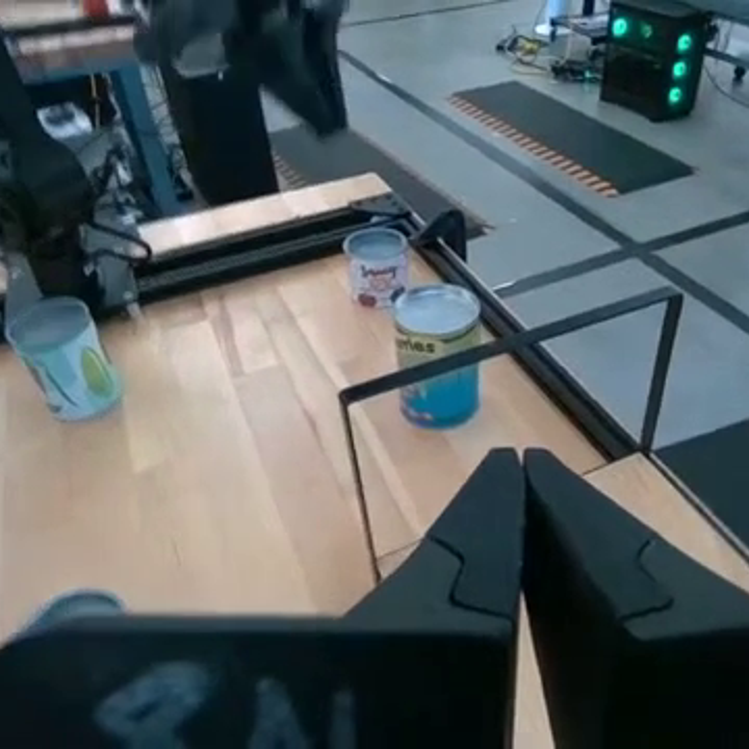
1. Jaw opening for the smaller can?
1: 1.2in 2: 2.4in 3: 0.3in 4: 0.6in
2
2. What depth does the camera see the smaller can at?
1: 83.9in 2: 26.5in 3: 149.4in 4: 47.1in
2
